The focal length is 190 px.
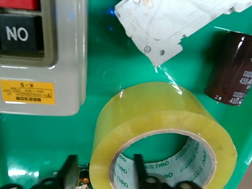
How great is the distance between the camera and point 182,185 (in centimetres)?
11.0

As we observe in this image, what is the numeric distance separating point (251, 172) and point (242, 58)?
0.535ft

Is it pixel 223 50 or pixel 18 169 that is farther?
pixel 18 169

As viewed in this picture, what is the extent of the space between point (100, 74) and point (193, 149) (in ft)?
0.362

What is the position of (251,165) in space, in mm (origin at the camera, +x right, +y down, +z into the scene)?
(142, 81, 222)

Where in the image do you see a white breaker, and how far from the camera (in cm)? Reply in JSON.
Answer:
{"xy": [190, 9], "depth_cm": 10.8}

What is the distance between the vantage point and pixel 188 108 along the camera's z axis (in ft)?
0.426

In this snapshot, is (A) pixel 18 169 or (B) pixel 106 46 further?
(A) pixel 18 169

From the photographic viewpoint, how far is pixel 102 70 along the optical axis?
6.13 inches

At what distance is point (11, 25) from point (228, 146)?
0.154 meters

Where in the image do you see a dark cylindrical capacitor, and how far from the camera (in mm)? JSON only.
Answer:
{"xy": [238, 73], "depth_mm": 137}

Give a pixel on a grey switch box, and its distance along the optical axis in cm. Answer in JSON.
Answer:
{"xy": [33, 41], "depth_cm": 9.2}

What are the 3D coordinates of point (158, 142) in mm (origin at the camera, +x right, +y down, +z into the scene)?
(33, 48, 195)

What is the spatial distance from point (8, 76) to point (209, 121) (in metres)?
0.125

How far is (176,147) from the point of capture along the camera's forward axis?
0.655 ft

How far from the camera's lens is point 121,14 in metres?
0.106

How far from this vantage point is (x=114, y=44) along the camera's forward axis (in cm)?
14.7

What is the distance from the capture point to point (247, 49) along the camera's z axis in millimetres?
131

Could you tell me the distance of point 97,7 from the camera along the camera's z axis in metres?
0.133

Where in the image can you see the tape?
[162,135]

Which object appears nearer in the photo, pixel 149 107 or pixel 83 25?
pixel 83 25
